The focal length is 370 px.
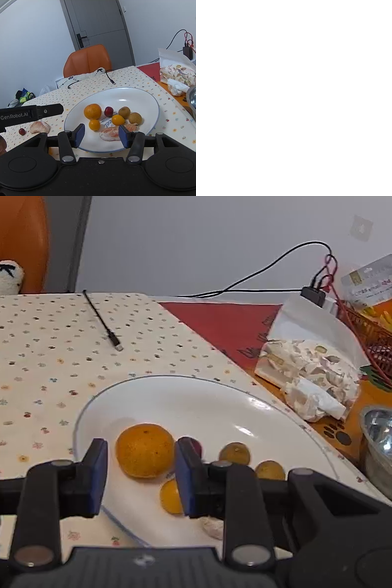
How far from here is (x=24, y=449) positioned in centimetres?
25.9

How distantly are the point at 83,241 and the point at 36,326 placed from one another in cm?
149.0

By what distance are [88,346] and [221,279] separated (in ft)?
2.62

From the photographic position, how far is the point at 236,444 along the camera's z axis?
0.30 metres

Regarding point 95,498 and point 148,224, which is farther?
point 148,224

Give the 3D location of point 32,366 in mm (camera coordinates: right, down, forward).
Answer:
(-166, -25, 353)

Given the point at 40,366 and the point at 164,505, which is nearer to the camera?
the point at 164,505

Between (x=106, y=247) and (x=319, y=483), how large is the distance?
5.508 ft

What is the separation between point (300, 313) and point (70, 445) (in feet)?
1.03

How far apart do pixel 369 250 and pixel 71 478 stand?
0.88 meters

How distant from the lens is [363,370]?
0.68m

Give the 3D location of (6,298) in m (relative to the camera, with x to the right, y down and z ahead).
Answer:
(-0.274, -0.135, 0.478)

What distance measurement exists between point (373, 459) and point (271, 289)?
758mm

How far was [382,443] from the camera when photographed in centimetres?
39.0

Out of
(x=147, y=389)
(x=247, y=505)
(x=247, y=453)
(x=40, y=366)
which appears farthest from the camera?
(x=40, y=366)

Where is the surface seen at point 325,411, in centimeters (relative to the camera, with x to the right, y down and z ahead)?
(15.6, 2.5, 42.5)

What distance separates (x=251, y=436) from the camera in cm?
33.8

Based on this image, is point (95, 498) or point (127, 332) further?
point (127, 332)

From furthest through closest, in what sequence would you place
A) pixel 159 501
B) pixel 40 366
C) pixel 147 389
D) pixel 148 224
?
pixel 148 224, pixel 40 366, pixel 147 389, pixel 159 501

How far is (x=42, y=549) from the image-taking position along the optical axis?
61 millimetres

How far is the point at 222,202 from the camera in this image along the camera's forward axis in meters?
1.06

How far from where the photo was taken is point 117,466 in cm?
26.4

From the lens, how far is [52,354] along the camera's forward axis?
38.2 centimetres
